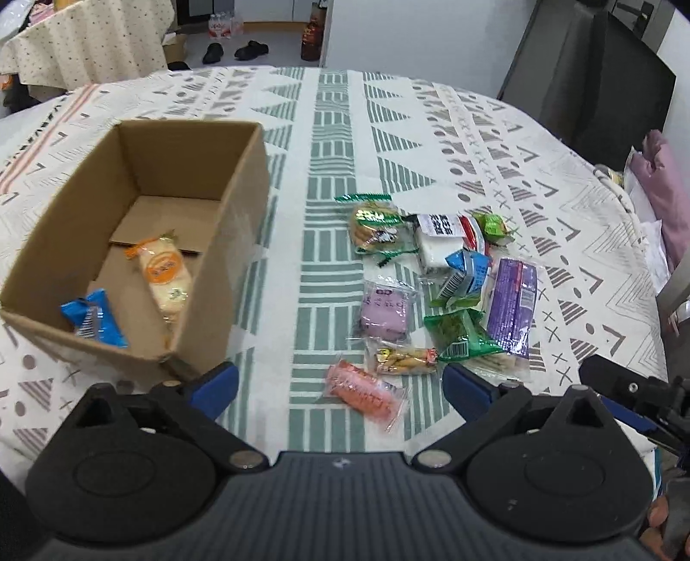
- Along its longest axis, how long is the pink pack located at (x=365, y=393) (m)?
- 0.059 meters
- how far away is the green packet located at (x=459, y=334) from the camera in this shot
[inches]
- 8.9 inches
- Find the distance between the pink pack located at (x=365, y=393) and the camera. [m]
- 0.209 meters
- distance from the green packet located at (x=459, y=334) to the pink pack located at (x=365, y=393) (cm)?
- 8.2 centimeters
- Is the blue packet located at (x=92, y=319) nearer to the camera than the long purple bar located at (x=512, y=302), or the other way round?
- The blue packet
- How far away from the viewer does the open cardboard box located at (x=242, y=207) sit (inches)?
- 8.2 inches
